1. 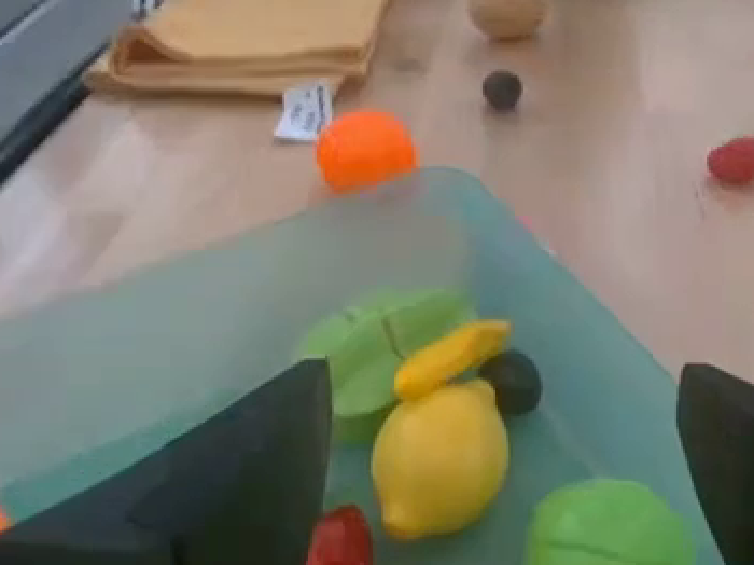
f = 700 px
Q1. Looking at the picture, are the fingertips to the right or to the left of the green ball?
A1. Left

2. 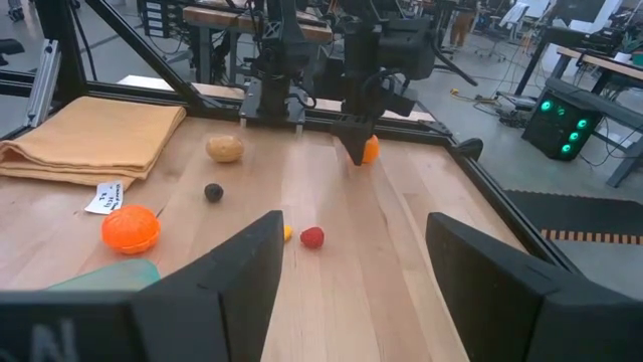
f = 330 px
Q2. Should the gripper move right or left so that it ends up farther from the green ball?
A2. Right

